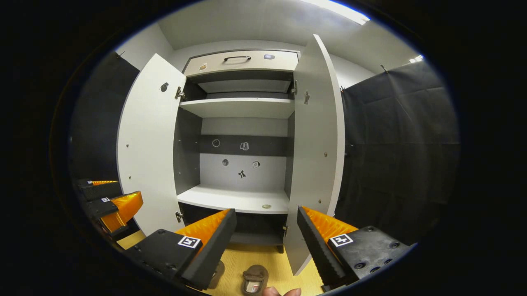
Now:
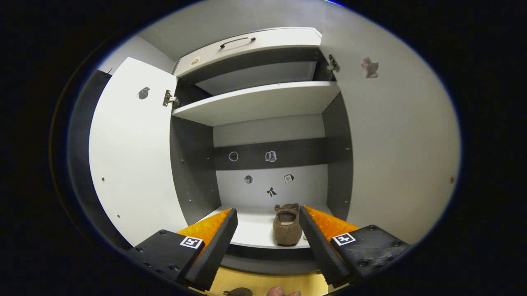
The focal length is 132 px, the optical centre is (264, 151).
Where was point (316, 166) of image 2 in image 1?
[278, 157]
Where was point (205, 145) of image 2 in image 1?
[195, 132]
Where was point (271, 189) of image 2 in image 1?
[241, 171]
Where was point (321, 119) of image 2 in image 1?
[287, 123]
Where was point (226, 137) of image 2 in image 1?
[212, 127]
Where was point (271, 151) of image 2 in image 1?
[245, 142]
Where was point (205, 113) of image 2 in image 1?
[201, 108]
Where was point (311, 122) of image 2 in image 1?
[278, 124]
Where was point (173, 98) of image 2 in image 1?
[181, 93]
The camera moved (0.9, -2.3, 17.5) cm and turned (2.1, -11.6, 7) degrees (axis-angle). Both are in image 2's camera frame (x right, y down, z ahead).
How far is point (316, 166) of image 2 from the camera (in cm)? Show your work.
Same point in image 1: (278, 157)
Lens distortion: small
Without the rotation = (278, 157) rotated by (-2.1, 11.6, -7) degrees = (307, 159)
Shift in x = 307 - 316 = -9 px, too small to triangulate
Depth ≈ 51.4 cm
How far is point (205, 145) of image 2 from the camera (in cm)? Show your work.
Same point in image 1: (195, 132)
Lens distortion: too large to triangulate
Depth ≈ 52.2 cm
